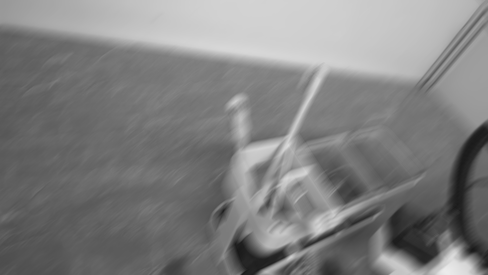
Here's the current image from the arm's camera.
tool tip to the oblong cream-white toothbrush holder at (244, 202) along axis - 106 millimetres
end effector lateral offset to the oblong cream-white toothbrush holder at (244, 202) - 4 millimetres to the left
